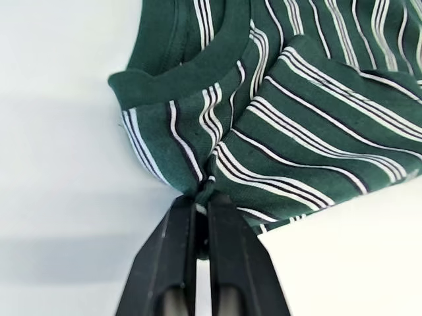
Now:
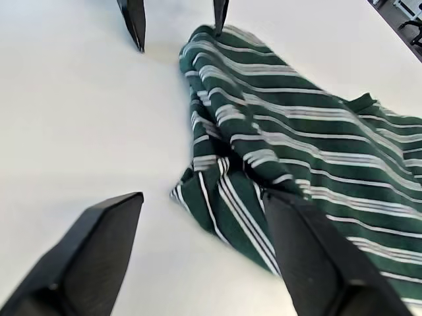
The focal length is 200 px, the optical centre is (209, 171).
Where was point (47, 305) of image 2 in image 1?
on the gripper
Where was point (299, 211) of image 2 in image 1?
on the gripper
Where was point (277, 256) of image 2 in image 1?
on the gripper
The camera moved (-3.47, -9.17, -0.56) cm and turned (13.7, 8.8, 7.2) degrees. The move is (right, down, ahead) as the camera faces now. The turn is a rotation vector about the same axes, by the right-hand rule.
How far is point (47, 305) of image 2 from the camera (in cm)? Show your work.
Same point in image 1: it moves with the camera, so can't triangulate
Estimated depth ≈ 4.7 cm
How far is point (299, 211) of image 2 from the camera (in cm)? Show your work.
Same point in image 1: it moves with the camera, so can't triangulate
Estimated depth ≈ 6.9 cm
